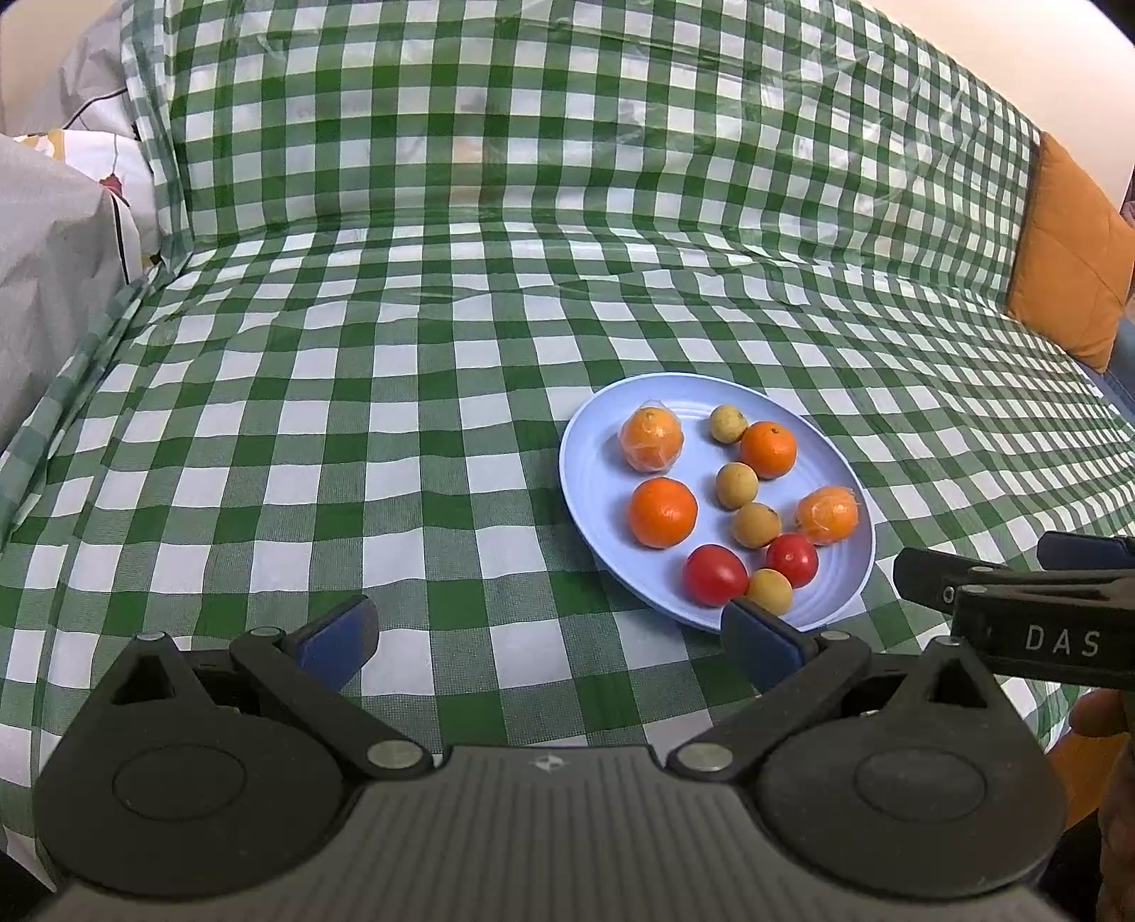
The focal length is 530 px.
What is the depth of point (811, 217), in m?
0.613
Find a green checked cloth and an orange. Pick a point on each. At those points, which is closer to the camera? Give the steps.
Green checked cloth: pixel (435, 222), depth: about 53.6 cm
Orange: pixel (664, 507), depth: about 27.2 cm
Compare the depths: 27.2 < 53.6
Closer to the camera: orange
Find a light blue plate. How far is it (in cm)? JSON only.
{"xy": [596, 478], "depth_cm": 31.2}
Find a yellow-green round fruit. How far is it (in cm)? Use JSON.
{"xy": [770, 587], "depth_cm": 25.2}
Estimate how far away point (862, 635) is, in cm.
25.9
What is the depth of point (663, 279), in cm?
50.3
